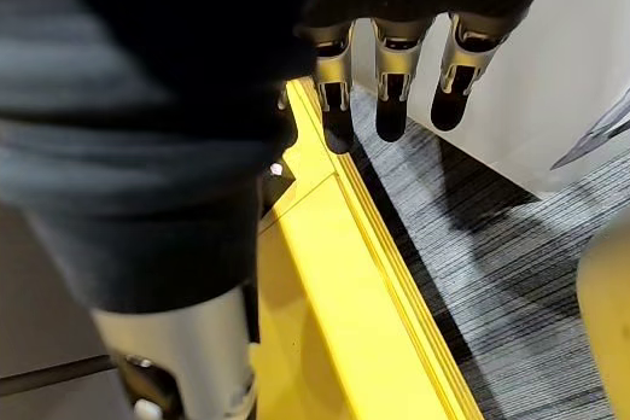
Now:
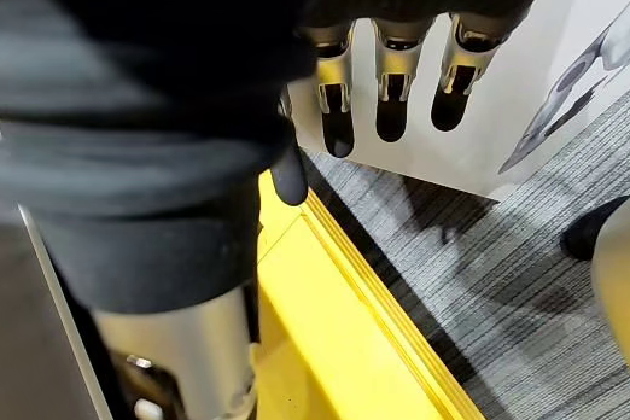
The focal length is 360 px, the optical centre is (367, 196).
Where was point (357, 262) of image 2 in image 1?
[381, 232]
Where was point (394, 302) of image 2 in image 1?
[409, 277]
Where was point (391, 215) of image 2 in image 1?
[420, 192]
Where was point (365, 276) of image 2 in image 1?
[385, 248]
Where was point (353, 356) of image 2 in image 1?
[361, 318]
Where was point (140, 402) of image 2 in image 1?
on the gripper
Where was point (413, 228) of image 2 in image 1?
[439, 209]
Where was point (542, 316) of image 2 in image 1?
[550, 317]
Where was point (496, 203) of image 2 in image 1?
[530, 198]
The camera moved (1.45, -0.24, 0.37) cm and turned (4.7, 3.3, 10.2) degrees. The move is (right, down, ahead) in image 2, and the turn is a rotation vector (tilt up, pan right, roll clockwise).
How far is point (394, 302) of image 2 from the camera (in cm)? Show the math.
Match in image 1: (409, 277)
Lens distortion: small
With the camera's turn undone = (409, 277) rotated by (-4.7, -3.3, -10.2) degrees = (405, 301)
Disparity in x = 405 - 394 = 11 px
Pixels from centre = 405 - 367 = 38 px
Depth = (focal length * move right - pixels from centre * move ahead) / disparity = (360 * 1.45 - 38 * 0.37) / 11 = (522 - 14.06) / 11 = 507.94 / 11 = 46.2 cm
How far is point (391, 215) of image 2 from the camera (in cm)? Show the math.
Match in image 1: (420, 192)
Lens distortion: small
With the camera's turn undone = (420, 192) rotated by (-4.7, -3.3, -10.2) degrees = (400, 214)
Disparity in x = 400 - 391 = 9 px, too small to triangulate
Depth ≈ 62.5 cm
